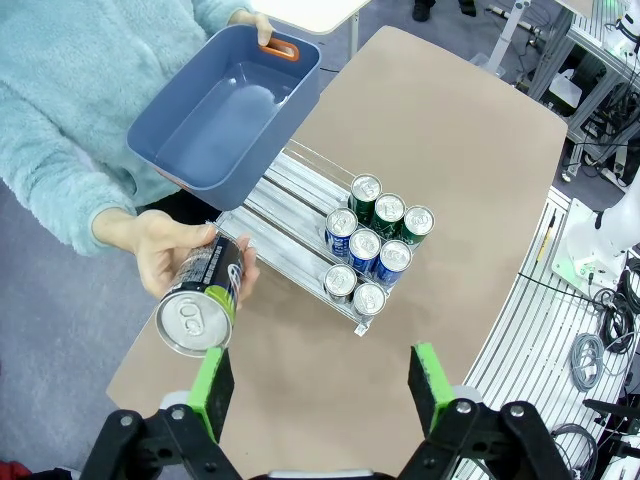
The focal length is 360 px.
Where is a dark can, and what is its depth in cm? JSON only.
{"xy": [365, 185], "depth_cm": 59.9}
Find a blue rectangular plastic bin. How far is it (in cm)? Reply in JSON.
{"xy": [212, 132], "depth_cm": 55.6}
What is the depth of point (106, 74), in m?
0.460
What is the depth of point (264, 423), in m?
0.623
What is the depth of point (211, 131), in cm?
55.6
